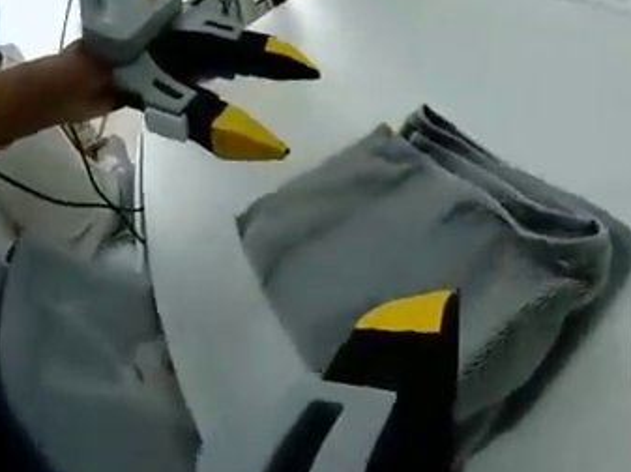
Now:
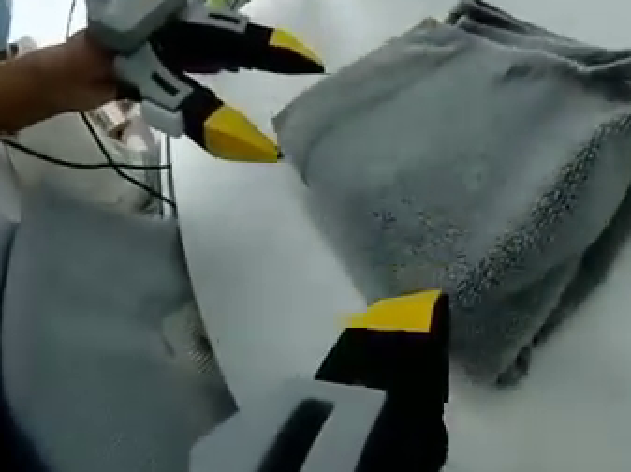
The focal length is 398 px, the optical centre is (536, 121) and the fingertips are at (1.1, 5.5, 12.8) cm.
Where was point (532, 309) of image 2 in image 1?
[462, 441]
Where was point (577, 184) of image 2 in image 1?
[500, 352]
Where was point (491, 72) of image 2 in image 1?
[436, 207]
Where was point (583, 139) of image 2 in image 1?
[508, 312]
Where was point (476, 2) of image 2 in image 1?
[429, 118]
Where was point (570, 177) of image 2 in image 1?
[493, 346]
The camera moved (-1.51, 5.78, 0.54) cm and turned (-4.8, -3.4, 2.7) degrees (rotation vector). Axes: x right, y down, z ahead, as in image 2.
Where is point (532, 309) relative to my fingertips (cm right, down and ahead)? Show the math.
Same point in image 1: (462, 441)
Lens distortion: too large to triangulate
Estimated depth ≈ 13.8 cm
Right of the camera ≈ -0.2 cm
Down from the camera ≈ 7.1 cm
From the fingertips = (right, down, depth) - fingertips = (-0.2, 7.1, 13.8) - (1.1, 5.5, 12.8) = (-1.3, 1.6, 1.0) cm
Is that point where the fingertips would close? maybe
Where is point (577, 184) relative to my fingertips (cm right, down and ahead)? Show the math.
Same point in image 1: (500, 352)
Lens distortion: too large to triangulate
Estimated depth ≈ 14.0 cm
Right of the camera = (x - centre x) · depth / focal length = (577 - 536) · 14.0 / 398 = 1.4 cm
Down from the camera = (y - centre y) · depth / focal length = (184 - 121) · 14.0 / 398 = 2.2 cm
From the fingertips = (right, down, depth) - fingertips = (1.4, 2.2, 14.0) - (1.1, 5.5, 12.8) = (0.3, -3.3, 1.2) cm
Is that point where the fingertips would close? no
